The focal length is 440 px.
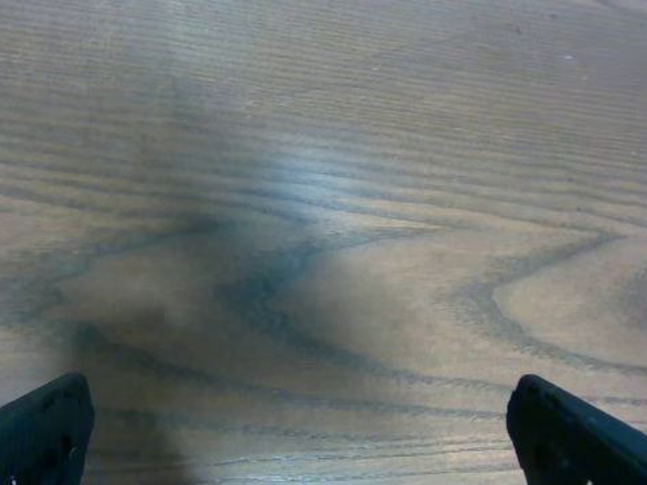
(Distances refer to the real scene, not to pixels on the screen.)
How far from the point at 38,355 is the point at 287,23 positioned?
7.98 inches

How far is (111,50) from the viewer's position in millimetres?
205

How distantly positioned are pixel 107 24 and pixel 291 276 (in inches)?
6.05

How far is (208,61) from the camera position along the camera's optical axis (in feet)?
0.716

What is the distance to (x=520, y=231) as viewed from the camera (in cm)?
23.8

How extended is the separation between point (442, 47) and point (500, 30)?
5.1 centimetres

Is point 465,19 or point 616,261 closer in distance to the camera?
point 616,261

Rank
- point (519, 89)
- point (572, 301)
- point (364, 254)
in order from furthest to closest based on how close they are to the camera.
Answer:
point (519, 89)
point (572, 301)
point (364, 254)

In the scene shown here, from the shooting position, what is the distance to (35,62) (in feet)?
0.630

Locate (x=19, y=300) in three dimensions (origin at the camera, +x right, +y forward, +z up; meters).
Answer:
(-0.116, 0.159, -0.022)

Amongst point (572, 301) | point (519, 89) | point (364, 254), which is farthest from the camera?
point (519, 89)

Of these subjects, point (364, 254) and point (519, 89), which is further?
point (519, 89)

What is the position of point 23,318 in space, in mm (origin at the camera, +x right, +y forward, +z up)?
(-113, 158, -29)

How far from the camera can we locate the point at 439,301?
21.1 cm

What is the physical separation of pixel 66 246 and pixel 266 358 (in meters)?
0.093

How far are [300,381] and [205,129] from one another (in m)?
0.123

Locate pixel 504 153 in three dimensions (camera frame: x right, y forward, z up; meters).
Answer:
(0.102, 0.254, 0.050)

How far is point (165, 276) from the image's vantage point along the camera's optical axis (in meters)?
0.178

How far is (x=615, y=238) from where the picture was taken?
10.08 inches

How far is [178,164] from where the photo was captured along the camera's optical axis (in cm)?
19.6

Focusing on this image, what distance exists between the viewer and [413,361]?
197 mm

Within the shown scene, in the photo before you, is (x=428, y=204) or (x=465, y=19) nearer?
(x=428, y=204)

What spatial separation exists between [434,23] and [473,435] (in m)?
0.233
